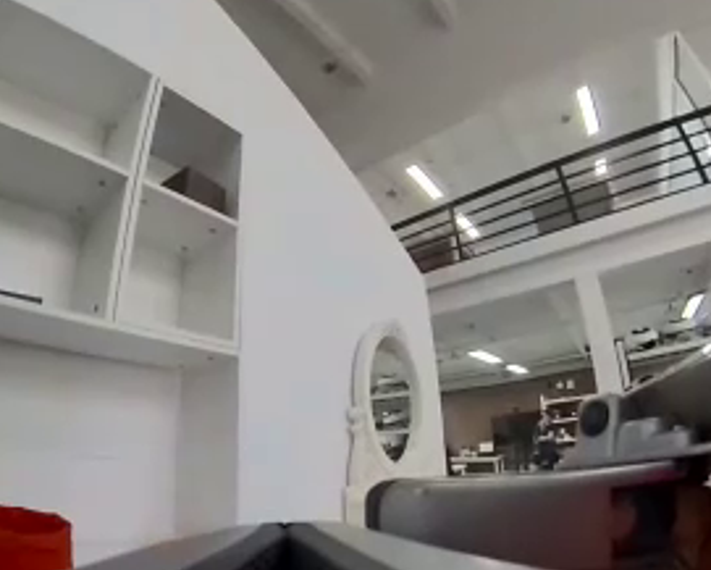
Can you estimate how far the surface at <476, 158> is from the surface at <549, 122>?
0.75 m
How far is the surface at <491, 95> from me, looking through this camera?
3.45 m
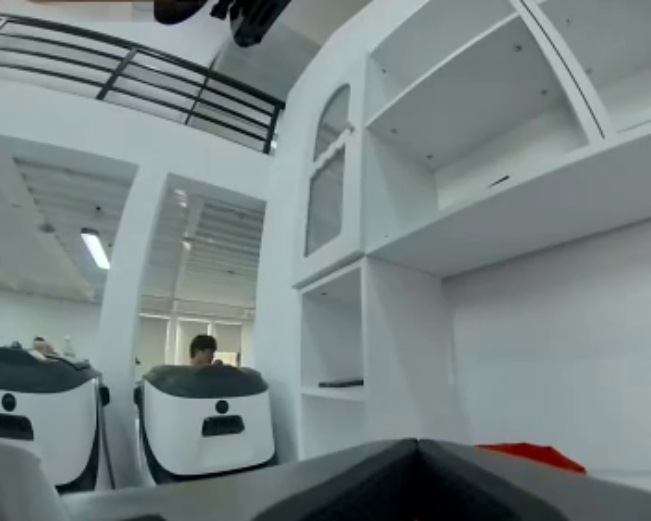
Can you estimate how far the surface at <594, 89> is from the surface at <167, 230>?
3.44 m
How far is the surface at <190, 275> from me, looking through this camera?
3.86 m
